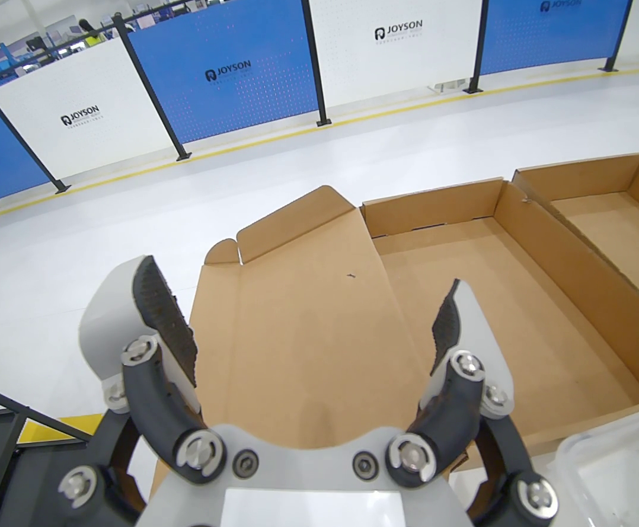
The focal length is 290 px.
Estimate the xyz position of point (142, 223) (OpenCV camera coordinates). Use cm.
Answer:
(-124.3, -28.0, 190.3)

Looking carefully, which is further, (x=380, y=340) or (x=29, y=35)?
(x=29, y=35)

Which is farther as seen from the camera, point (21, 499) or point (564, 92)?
point (564, 92)

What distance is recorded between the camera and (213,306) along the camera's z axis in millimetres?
386

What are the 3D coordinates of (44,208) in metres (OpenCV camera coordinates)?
(-2.495, -0.498, 2.327)

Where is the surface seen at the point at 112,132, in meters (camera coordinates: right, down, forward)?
(-1.894, -1.206, 2.426)

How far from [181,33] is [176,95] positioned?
0.466m

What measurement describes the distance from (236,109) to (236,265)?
264.3 centimetres

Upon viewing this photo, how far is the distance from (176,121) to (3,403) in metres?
2.548

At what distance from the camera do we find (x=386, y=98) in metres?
2.838

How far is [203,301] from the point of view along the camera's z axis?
394mm

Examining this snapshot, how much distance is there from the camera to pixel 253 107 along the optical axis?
2586 millimetres

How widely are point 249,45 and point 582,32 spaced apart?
2925mm

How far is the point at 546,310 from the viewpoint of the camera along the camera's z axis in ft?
1.079

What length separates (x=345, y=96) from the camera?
2.659m

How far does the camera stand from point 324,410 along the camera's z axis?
0.251 m

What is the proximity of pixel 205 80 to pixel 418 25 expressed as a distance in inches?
72.23

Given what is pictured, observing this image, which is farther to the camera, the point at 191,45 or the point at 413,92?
the point at 413,92

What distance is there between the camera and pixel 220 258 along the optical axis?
440 millimetres

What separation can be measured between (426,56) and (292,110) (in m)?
1.264

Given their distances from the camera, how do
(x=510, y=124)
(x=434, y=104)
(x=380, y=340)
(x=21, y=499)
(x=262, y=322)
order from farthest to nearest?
(x=434, y=104)
(x=510, y=124)
(x=21, y=499)
(x=262, y=322)
(x=380, y=340)

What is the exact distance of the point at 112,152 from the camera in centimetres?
254.0

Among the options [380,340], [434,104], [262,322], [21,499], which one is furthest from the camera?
[434,104]
